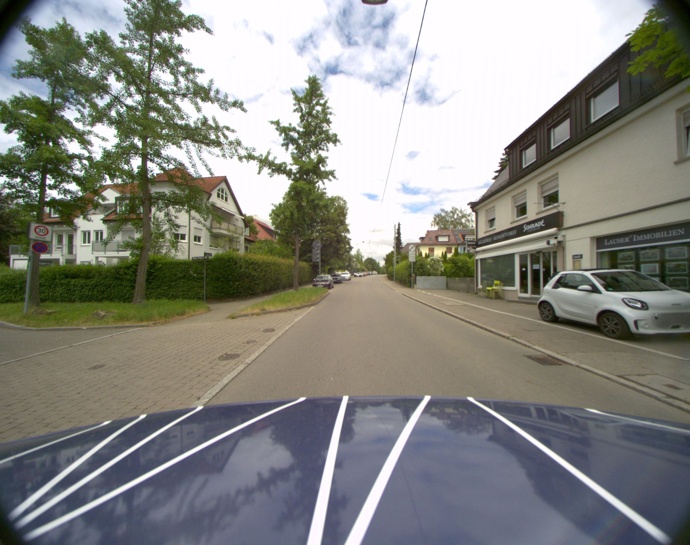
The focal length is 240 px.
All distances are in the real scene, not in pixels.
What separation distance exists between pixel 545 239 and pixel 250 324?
41.5 feet

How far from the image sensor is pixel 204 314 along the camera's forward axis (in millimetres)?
9823

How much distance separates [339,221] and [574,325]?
2794 cm

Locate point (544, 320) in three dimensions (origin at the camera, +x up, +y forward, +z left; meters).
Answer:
(-1.37, 7.29, -5.97)

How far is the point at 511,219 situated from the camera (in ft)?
43.8

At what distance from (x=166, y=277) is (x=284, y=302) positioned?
281 inches

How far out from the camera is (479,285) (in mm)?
16771

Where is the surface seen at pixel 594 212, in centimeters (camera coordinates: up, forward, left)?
(224, 872, -894)

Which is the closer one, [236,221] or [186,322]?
[186,322]

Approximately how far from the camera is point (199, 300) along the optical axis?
1332 centimetres

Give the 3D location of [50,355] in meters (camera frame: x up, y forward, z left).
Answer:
(-1.72, 5.23, 6.37)

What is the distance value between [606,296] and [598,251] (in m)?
4.56

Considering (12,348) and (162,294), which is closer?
(12,348)

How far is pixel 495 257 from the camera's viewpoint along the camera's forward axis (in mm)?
14403

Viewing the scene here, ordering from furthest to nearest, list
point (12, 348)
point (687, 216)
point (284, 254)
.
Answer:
point (284, 254) → point (687, 216) → point (12, 348)

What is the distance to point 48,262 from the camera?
82.3ft

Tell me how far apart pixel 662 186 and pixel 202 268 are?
59.5 feet

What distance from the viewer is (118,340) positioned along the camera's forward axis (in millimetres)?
6290

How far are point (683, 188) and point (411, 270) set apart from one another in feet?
58.6

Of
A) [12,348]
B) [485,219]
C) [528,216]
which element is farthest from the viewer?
[485,219]

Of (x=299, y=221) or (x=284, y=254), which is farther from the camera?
(x=284, y=254)

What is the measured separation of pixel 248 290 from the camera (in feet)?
48.6

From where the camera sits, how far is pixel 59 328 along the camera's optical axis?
24.3 feet
